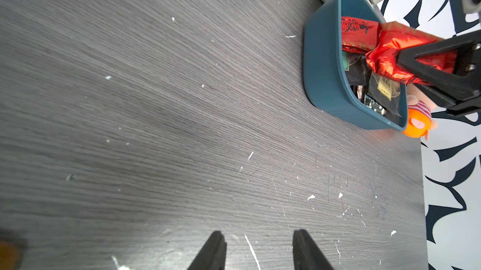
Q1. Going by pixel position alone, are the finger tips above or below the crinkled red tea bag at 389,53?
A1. In the 2D image, the finger tips are below the crinkled red tea bag at 389,53.

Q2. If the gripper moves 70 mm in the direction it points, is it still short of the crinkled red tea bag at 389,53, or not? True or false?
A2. true

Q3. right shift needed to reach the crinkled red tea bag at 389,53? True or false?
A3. true

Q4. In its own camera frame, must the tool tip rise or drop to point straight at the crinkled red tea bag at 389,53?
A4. I'd say up.

